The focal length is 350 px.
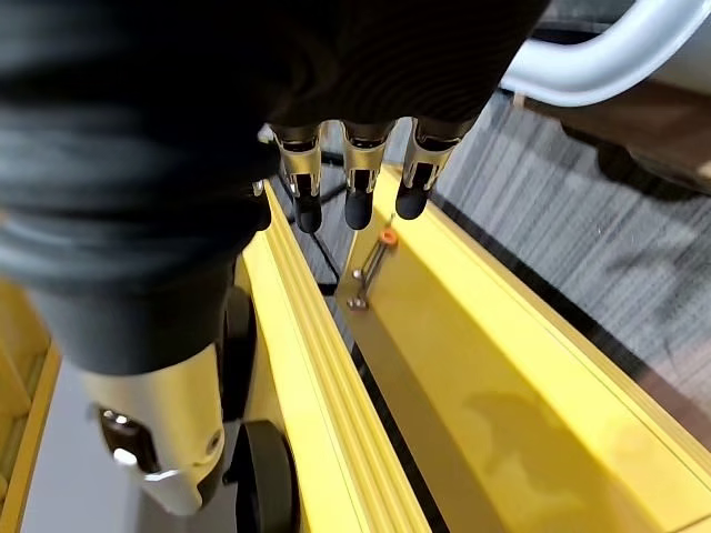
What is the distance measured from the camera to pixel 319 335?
11.90 inches

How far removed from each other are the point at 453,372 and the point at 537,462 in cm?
18.1

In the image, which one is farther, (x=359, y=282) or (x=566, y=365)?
(x=359, y=282)

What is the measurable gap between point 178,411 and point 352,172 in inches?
4.70

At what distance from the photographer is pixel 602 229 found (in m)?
0.580

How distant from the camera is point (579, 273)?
0.615 metres

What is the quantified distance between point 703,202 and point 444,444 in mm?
542

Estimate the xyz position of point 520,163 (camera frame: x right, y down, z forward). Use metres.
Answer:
(0.363, -0.240, 0.700)

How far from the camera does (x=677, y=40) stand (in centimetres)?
17.4

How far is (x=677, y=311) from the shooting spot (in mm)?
501

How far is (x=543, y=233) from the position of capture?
66.7 cm

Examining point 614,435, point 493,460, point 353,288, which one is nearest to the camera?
point 614,435

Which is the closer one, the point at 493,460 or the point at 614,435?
the point at 614,435

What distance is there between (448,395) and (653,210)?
0.434 metres

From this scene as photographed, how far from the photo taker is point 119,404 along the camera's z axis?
2.58 inches

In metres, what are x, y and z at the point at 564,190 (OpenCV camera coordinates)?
(0.406, -0.168, 0.629)

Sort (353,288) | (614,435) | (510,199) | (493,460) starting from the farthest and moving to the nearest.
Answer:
(353,288)
(510,199)
(493,460)
(614,435)

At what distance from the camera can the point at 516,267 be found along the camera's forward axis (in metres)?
0.719

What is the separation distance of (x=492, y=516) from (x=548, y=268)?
1.453 ft

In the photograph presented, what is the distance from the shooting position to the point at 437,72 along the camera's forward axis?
0.072m

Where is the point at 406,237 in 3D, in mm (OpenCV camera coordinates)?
(143, -99, 741)

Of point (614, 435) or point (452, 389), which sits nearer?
point (614, 435)

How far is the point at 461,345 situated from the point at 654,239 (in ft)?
1.062
